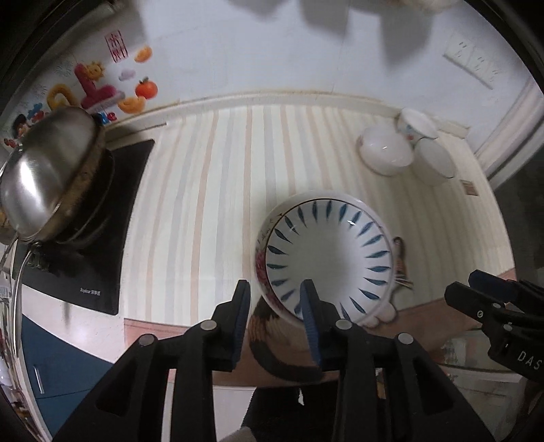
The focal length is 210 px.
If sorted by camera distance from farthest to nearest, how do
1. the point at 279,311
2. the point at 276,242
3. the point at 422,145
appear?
the point at 422,145
the point at 276,242
the point at 279,311

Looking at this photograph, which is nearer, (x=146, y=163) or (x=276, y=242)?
(x=276, y=242)

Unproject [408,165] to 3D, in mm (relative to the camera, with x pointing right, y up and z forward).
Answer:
(274, 132, 347)

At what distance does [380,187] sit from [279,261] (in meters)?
0.26

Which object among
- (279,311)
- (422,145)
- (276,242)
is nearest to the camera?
(279,311)

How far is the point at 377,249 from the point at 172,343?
291mm

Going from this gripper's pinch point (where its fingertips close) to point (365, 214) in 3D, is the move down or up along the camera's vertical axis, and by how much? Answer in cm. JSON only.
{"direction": "up", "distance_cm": 6.0}

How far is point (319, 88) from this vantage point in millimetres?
411

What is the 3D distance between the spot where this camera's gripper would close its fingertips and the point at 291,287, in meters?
0.16

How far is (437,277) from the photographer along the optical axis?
0.30 m

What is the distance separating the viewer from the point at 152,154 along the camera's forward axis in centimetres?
40.9

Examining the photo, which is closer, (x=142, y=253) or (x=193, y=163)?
(x=142, y=253)

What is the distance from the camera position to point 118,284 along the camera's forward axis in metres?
0.30

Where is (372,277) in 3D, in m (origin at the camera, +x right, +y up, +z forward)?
(0.143, -0.069, 0.273)

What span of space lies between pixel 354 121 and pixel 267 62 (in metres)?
0.26

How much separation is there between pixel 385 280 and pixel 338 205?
133 millimetres

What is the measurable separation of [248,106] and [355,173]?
0.993 ft

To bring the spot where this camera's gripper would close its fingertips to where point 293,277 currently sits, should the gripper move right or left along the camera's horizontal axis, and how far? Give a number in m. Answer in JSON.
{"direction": "right", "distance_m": 0.029}

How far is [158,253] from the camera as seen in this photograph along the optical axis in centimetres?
32.2

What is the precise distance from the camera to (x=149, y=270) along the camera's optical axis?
1.022 ft

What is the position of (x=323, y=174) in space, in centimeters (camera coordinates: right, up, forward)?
(9.6, 10.7, 38.1)

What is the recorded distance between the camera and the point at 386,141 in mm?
387

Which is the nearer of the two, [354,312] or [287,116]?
[354,312]

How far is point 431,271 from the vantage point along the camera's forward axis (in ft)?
1.02

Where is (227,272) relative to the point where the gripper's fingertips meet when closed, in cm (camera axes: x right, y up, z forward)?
(-7.1, -3.0, 18.3)

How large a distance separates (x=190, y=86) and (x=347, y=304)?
55.0 centimetres

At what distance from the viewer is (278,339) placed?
0.907 ft
